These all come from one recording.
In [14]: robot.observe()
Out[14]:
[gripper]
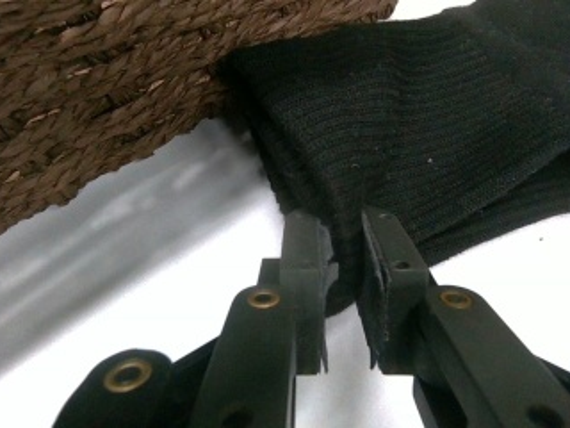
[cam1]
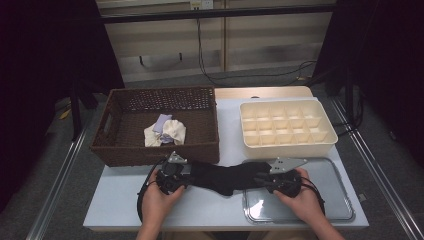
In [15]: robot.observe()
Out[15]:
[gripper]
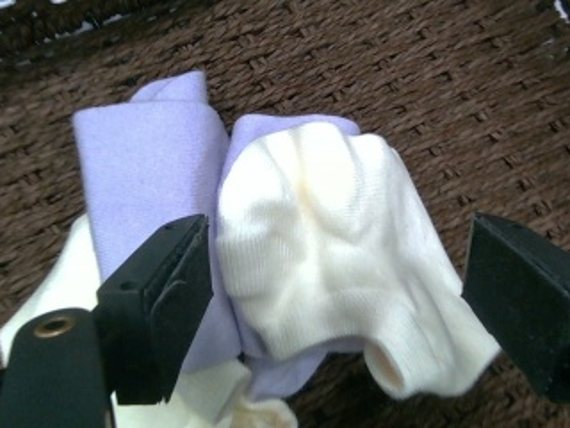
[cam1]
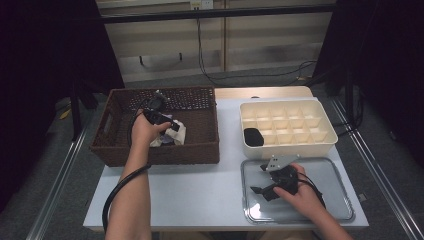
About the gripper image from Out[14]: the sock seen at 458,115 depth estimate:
11.0 cm
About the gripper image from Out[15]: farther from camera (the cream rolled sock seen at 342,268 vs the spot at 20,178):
The spot at 20,178
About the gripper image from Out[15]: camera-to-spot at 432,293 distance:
12.2 cm
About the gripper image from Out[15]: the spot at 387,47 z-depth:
17.2 cm
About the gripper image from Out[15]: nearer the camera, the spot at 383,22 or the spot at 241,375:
The spot at 241,375
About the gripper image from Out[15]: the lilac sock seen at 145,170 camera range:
11.8 cm
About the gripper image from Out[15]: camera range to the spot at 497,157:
16.5 cm
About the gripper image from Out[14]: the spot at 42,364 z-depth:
10.0 cm
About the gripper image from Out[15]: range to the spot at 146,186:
11.7 cm
